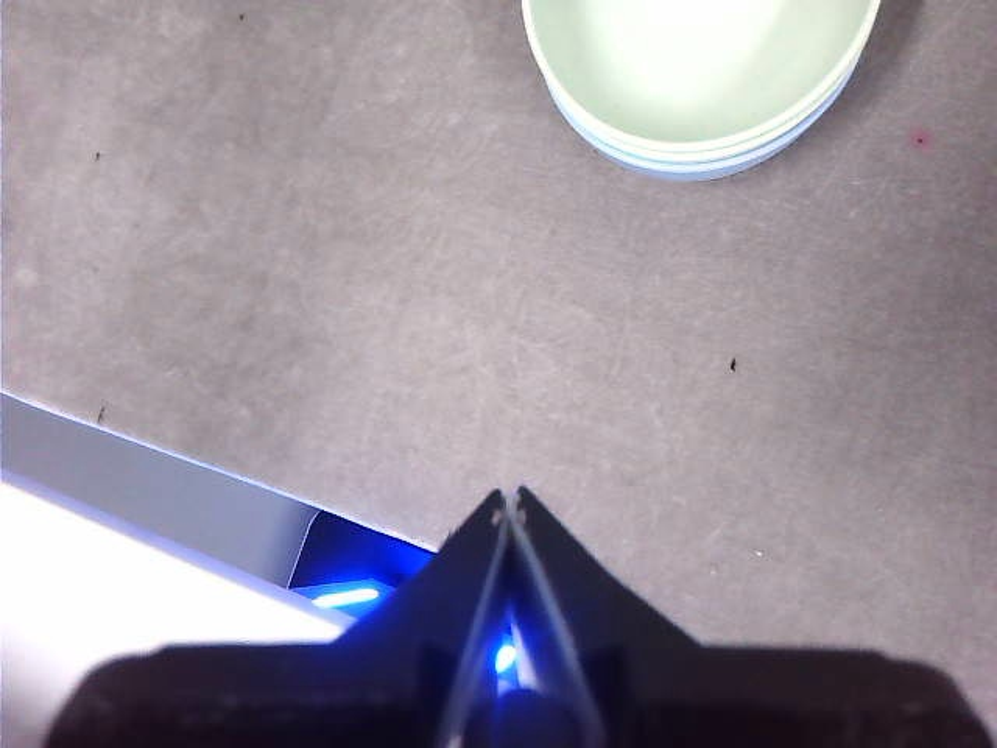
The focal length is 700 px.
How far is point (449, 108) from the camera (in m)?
0.382
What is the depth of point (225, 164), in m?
0.408
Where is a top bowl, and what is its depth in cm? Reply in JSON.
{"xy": [662, 77], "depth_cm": 35.4}
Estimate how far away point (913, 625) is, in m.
0.303
